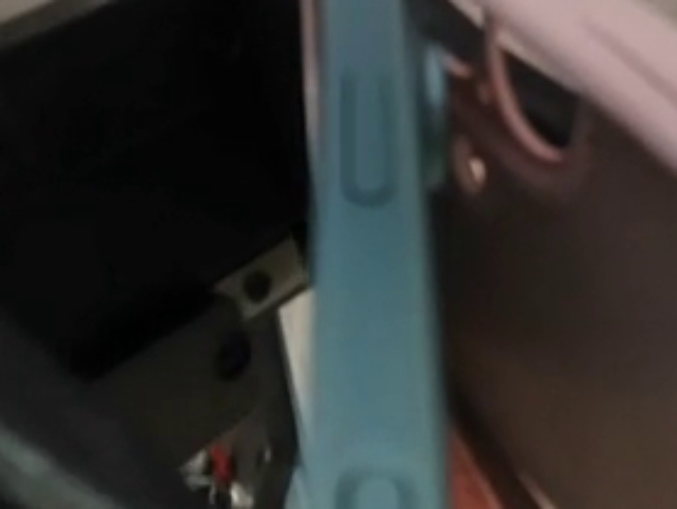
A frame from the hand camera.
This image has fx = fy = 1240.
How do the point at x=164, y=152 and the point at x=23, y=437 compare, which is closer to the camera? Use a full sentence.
In the depth comparison of the point at x=164, y=152 and the point at x=23, y=437, the closer one is the point at x=23, y=437.
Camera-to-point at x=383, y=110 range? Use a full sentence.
The z-distance from the camera to the point at x=383, y=110 is 0.098 meters.
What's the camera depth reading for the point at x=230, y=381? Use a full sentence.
The point at x=230, y=381 lies at roughly 0.185 meters from the camera.
